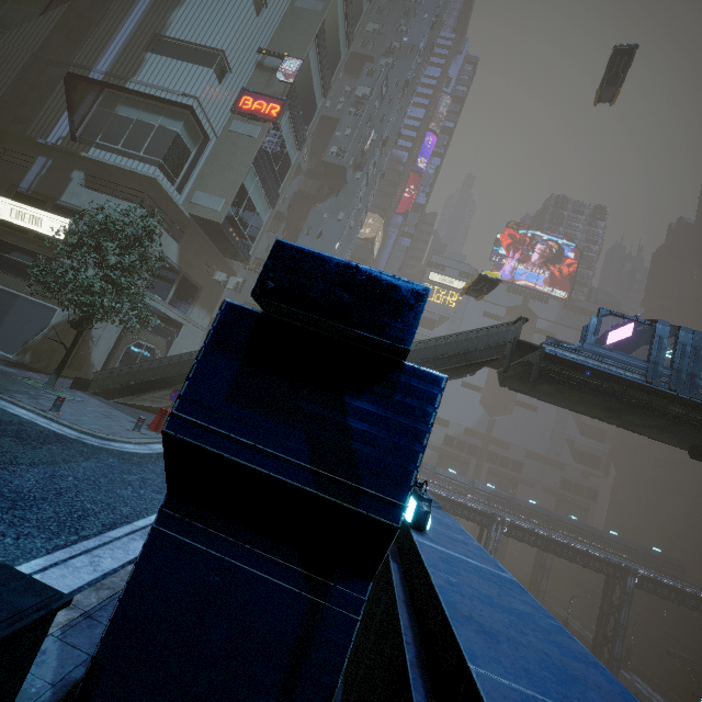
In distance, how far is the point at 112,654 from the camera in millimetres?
2555

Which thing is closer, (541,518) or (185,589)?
(185,589)

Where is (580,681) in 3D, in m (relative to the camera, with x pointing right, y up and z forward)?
(1.37, -1.97, 2.09)

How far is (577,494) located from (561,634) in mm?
89920

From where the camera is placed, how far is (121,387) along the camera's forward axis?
1681cm

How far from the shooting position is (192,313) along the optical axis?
92.3 feet

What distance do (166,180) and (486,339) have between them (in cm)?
2062

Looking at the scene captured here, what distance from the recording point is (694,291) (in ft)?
257

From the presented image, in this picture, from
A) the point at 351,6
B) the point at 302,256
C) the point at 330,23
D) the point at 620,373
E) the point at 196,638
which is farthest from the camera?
the point at 351,6

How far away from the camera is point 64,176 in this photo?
20.6m

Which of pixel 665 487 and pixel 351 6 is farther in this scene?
pixel 665 487

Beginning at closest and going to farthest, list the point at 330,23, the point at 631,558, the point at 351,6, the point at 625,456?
the point at 330,23 < the point at 351,6 < the point at 631,558 < the point at 625,456

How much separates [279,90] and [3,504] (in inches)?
1126

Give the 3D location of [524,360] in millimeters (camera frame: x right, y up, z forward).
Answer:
(8459, -454, 17078)

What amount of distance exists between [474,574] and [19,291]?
25269 millimetres

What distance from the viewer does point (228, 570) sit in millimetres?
2643

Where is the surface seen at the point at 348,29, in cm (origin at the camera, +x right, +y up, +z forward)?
(-25, 2881, 3141)

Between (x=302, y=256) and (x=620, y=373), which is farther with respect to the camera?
(x=620, y=373)

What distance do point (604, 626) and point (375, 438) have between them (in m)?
52.0

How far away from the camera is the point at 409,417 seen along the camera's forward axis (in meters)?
2.37

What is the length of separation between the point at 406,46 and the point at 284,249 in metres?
61.2

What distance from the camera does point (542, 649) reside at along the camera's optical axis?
7.63 feet

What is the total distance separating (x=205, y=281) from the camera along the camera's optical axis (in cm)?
2838
